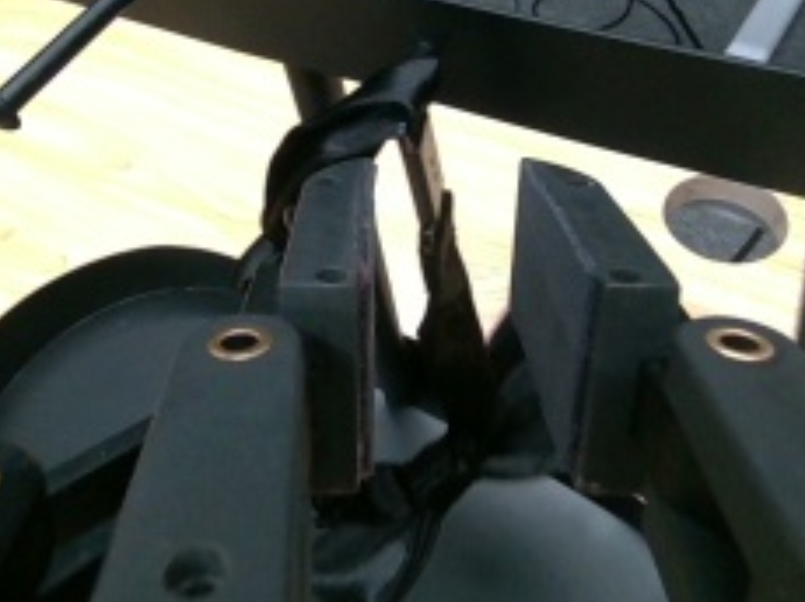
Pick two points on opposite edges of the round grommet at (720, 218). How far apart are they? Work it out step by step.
Actual size: about 4.8 cm
Edges: (666, 218), (785, 218)
Size in the image = 785 - 666 = 119 px
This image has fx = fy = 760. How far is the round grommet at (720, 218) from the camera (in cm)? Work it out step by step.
Depth = focal length * actual size / size in the image = 760 * 4.8 / 119 = 30.7 cm
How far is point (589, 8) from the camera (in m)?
1.418
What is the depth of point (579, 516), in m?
0.249
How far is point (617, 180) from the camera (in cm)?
34.5
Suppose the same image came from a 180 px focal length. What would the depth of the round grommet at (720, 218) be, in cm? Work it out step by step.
Depth = focal length * actual size / size in the image = 180 * 4.8 / 119 = 7.3 cm
